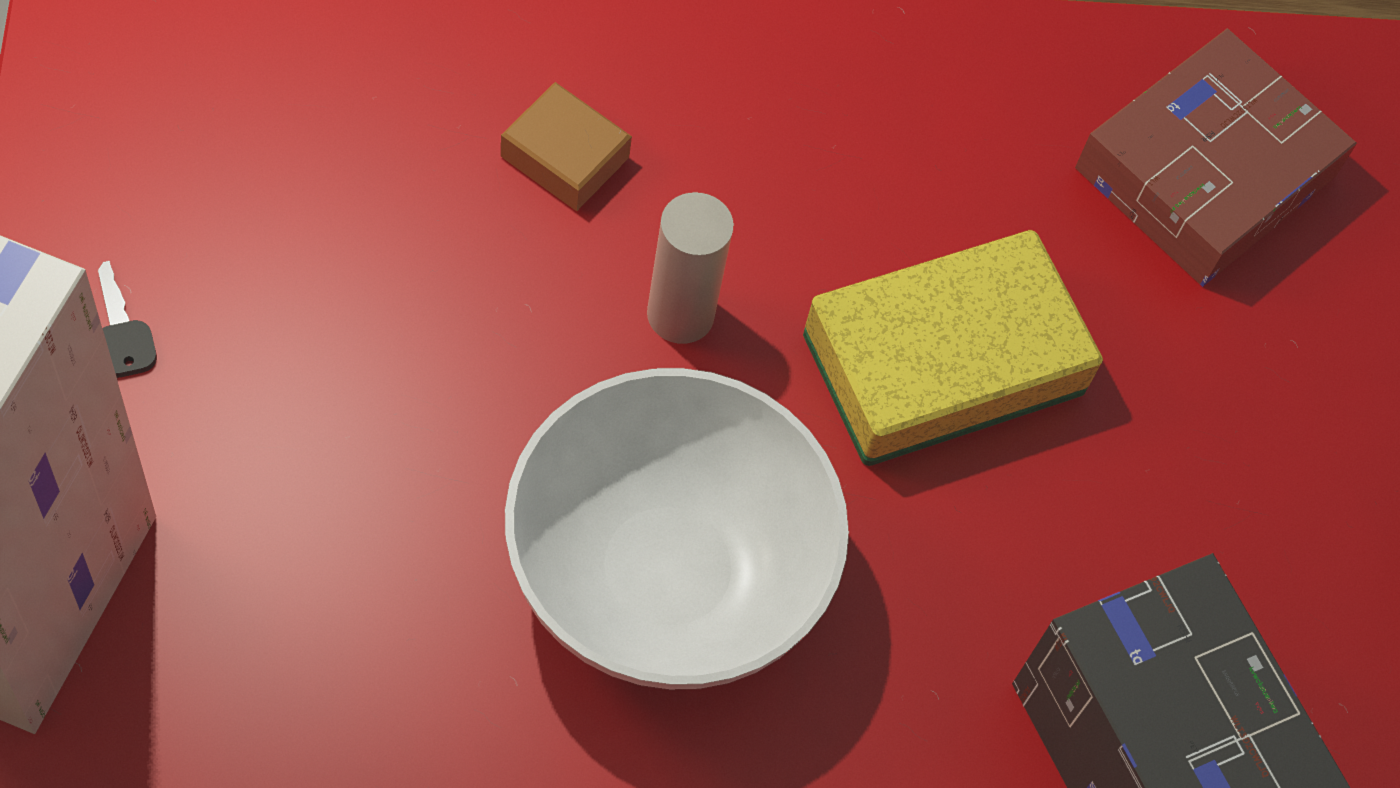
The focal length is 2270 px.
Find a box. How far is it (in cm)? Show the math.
Location: (1214, 156)
Opposite edges: (1142, 230), (1283, 79)
Size in pixels = √((1283 − 1142)² + (230 − 79)²) = 207 px
Real size ≈ 8.9 cm
Distance = focal length × real size / size in pixels = 2270 × 8.9 / 207 = 97.6 cm
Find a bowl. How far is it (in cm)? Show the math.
Location: (676, 528)
Opposite edges: (506, 529), (847, 529)
Size in pixels = 847 − 506 = 341 px
Real size ≈ 12.2 cm
Distance = focal length × real size / size in pixels = 2270 × 12.2 / 341 = 81.2 cm
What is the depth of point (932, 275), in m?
0.882
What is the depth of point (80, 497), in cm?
74.8
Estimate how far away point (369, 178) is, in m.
0.912
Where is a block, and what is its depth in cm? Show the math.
Location: (565, 146)
Opposite edges: (522, 114), (609, 177)
Size in pixels = √((609 − 522)² + (177 − 114)²) = 107 px
Real size ≈ 4.3 cm
Distance = focal length × real size / size in pixels = 2270 × 4.3 / 107 = 91.2 cm
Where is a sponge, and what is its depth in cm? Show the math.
Location: (950, 347)
Opposite edges: (827, 386), (1074, 304)
Size in pixels = √((1074 − 827)² + (386 − 304)²) = 260 px
Real size ≈ 10.1 cm
Distance = focal length × real size / size in pixels = 2270 × 10.1 / 260 = 88.2 cm
